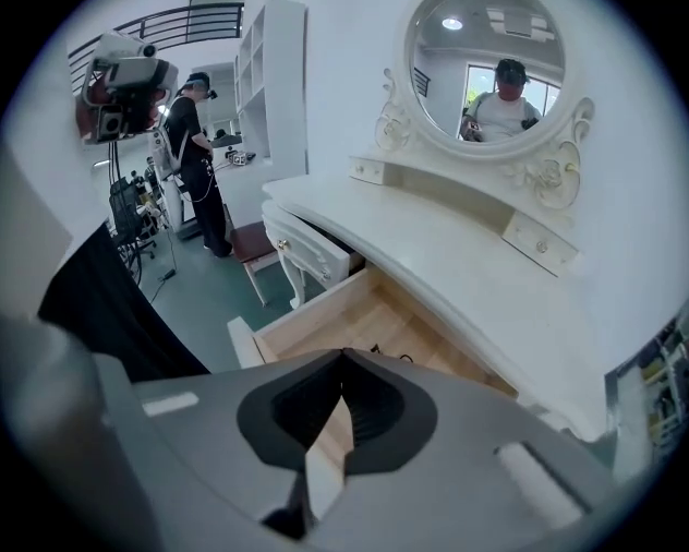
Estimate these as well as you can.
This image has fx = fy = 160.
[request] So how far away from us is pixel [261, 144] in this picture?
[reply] 47.1 inches.
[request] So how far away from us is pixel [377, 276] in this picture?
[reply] 13.2 inches.
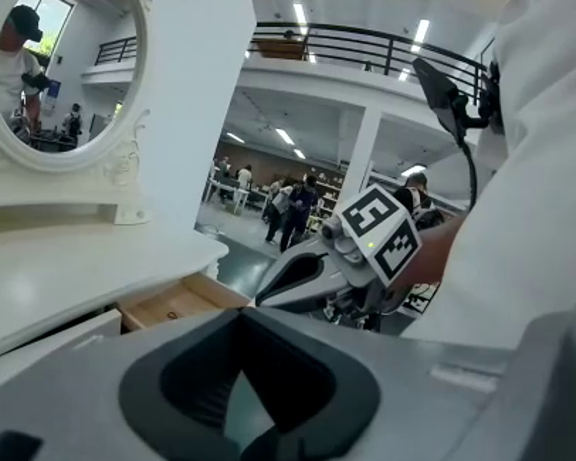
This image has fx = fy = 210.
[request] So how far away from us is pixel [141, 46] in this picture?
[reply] 18.2 inches.
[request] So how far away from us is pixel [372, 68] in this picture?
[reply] 114.6 inches.
